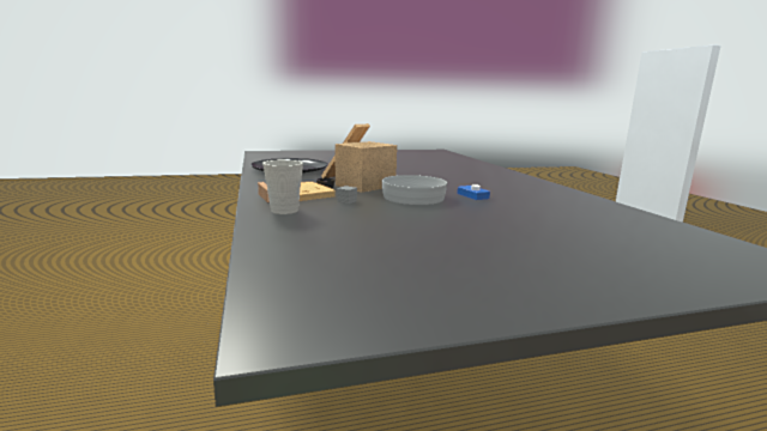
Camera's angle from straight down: 75 deg
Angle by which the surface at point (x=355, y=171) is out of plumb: 0 deg
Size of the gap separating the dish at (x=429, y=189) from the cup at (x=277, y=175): 20.1 centimeters
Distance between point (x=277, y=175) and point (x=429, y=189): 32.7 centimeters
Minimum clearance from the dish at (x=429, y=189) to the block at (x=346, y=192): 6.6 centimeters
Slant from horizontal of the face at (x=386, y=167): 90 deg
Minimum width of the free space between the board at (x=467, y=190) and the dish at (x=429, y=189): 4.9 centimeters
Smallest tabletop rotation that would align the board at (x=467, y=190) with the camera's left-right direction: 62 deg
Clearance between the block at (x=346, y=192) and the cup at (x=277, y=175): 9.9 centimeters
